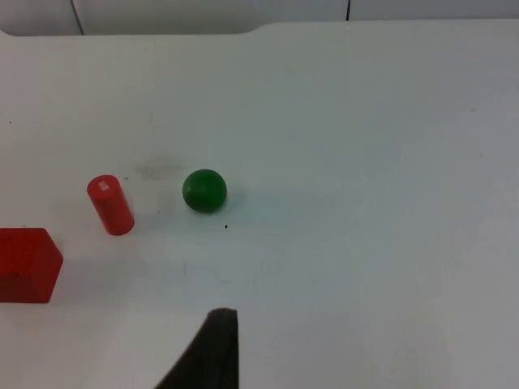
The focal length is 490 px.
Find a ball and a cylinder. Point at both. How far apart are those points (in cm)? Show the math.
Ball: at (204, 190), depth ≈ 47.4 cm
Cylinder: at (110, 204), depth ≈ 45.0 cm
Offset across the image ≈ 8.3 cm
Depth offset = 47.4 - 45.0 = 2.4 cm
Distance = √(offset across the image² + depth offset²) = √(8.3² + 2.4²) = 8.6 cm
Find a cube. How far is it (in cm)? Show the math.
Pixel: (26, 264)
Edge pixels: (31, 228), (31, 302)
Apparent size = 302 - 228 = 74 px
Real size ≈ 6.6 cm
Distance from the camera = focal length × real size / apparent size = 490 × 6.6 / 74 = 43.7 cm
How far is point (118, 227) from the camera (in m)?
0.477
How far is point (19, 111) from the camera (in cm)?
61.4
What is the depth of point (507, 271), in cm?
44.4
